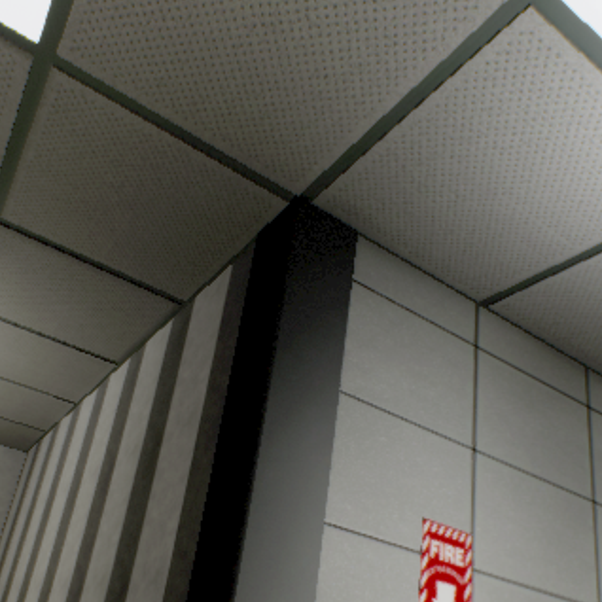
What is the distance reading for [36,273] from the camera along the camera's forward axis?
10.1 feet

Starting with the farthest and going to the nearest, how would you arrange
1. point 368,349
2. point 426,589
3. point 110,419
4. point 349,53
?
point 110,419
point 368,349
point 426,589
point 349,53

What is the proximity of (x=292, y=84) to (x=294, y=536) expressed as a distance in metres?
1.40

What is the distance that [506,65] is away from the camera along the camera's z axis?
1916 mm

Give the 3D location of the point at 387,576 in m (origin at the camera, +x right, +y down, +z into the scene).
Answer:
(0.30, 0.96, 1.99)

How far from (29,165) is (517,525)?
246 cm

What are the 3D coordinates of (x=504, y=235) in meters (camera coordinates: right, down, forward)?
(0.76, -0.22, 2.49)

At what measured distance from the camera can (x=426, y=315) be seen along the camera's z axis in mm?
2655

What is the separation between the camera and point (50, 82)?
6.92 ft

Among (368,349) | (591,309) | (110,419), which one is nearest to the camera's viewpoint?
(368,349)

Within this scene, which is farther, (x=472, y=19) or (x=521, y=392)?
(x=521, y=392)

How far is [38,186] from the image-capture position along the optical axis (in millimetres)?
2534

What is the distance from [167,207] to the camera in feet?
8.38

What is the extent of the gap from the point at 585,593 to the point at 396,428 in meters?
1.21

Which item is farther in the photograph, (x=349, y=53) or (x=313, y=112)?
(x=313, y=112)

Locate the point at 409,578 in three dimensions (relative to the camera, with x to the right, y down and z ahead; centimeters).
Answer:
(38, 99, 204)

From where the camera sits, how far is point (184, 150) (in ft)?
7.52

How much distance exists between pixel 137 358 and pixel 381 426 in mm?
1911

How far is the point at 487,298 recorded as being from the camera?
2.85 meters

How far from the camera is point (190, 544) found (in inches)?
79.4

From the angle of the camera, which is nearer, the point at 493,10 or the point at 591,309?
the point at 493,10

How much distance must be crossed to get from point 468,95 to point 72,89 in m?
1.27

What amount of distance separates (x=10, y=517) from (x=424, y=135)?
5.31 metres
